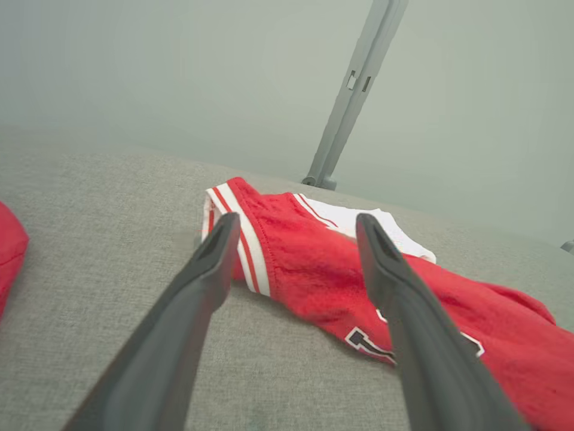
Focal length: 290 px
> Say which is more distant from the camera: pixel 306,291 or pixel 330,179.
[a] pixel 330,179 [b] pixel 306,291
a
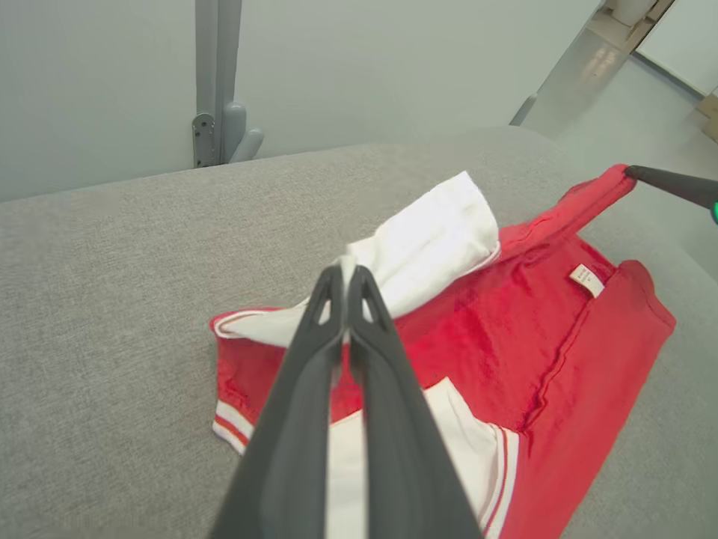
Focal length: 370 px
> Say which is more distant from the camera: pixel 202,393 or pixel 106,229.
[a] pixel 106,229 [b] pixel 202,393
a
